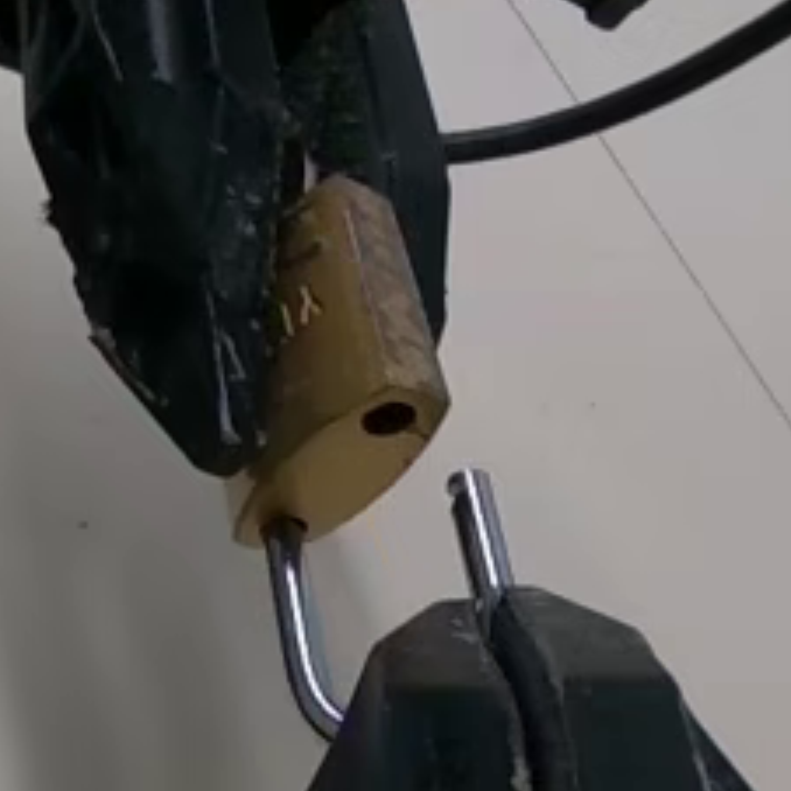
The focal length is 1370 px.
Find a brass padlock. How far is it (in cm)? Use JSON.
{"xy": [355, 383], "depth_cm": 11.3}
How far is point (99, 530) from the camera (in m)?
0.281
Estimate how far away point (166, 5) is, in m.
0.123
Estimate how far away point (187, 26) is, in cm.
12.3
